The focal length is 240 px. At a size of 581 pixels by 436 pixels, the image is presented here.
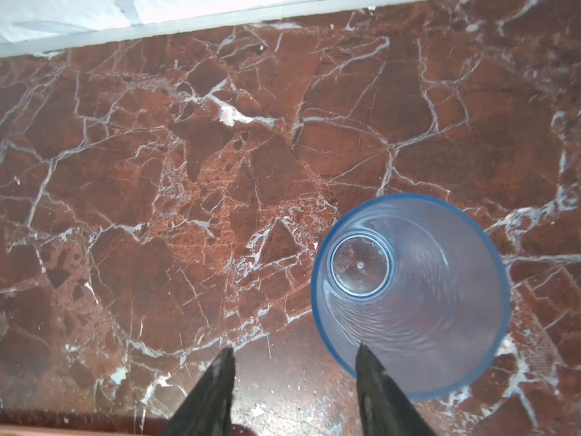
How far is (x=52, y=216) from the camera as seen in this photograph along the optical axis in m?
0.30

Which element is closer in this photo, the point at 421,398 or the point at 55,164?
the point at 421,398

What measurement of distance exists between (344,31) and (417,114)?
0.12 metres

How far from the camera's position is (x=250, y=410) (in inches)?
9.73

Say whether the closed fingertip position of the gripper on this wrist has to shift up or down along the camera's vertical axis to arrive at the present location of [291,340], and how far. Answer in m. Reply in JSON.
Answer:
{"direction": "down", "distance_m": 0.064}

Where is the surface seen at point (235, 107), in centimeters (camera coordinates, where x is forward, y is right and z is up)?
(27.8, -6.1, 11.6)

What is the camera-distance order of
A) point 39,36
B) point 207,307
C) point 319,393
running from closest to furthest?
point 319,393
point 207,307
point 39,36

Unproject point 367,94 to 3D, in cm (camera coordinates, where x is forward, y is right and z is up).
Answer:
(25.9, 8.1, 12.2)

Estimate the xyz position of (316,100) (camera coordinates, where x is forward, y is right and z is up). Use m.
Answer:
(0.266, 0.028, 0.118)

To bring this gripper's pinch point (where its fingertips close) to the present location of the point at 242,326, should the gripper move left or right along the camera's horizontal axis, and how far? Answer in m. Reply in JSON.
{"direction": "left", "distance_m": 0.049}

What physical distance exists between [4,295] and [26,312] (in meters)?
0.04

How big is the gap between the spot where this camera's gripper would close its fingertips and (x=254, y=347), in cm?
17.8

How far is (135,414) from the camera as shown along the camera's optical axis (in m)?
0.26

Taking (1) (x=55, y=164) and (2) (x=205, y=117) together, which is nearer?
(2) (x=205, y=117)

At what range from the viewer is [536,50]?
24.1cm

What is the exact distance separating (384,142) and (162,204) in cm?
24.9

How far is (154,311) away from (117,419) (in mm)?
113

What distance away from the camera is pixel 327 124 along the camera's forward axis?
262mm

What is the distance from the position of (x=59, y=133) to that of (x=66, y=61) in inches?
3.50

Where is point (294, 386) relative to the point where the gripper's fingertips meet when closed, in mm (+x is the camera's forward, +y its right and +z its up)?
(149, 5, -105)

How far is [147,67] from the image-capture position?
29.8 cm

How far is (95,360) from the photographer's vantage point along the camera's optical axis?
0.27 meters

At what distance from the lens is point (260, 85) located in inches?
10.86

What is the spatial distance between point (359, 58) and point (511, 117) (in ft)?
0.52

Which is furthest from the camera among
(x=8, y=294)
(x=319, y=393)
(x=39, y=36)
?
(x=39, y=36)

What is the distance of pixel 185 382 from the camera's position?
25.9 cm
